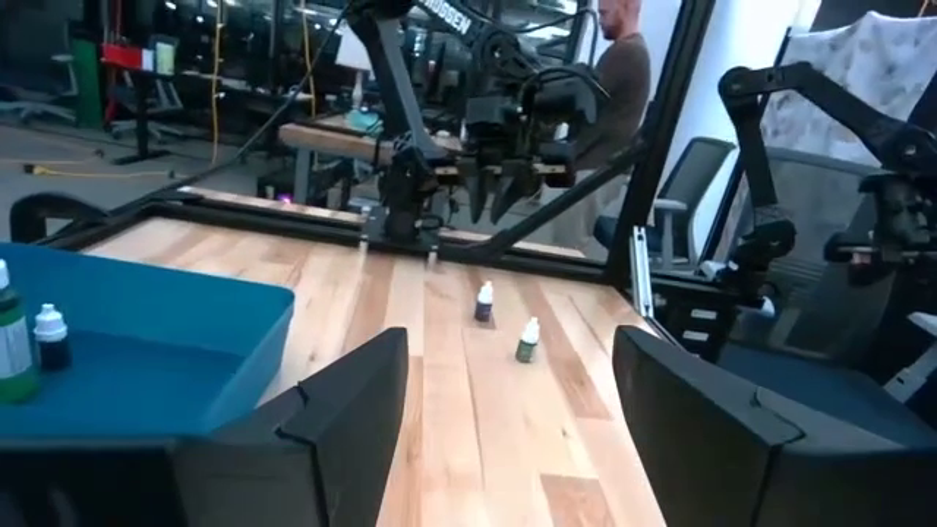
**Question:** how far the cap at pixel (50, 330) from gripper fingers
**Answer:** 393 millimeters.

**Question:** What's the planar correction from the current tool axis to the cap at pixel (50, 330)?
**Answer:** Left 317 millimeters, then down 103 millimeters.

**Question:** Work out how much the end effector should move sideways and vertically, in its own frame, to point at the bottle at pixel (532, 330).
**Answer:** Right 52 millimeters, then down 176 millimeters.

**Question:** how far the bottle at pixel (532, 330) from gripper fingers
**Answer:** 395 millimeters.

